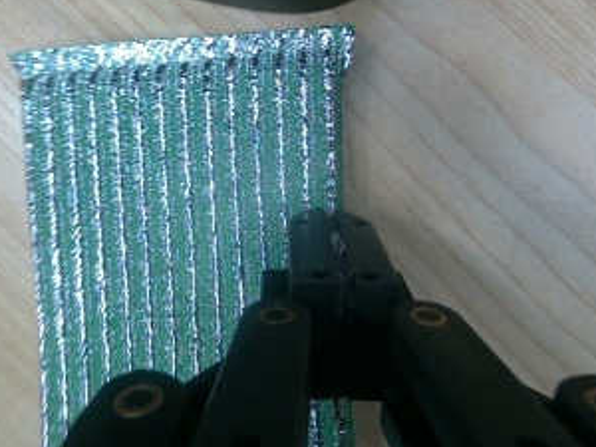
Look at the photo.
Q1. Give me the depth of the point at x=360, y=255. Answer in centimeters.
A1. 8.5 centimeters

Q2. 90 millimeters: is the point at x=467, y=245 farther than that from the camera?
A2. Yes

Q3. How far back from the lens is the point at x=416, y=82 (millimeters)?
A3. 122 millimeters

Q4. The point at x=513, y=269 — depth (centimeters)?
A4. 12.3 centimeters

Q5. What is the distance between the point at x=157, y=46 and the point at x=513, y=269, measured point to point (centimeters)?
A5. 11.1 centimeters

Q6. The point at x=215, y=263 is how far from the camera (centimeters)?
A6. 10.7 centimeters

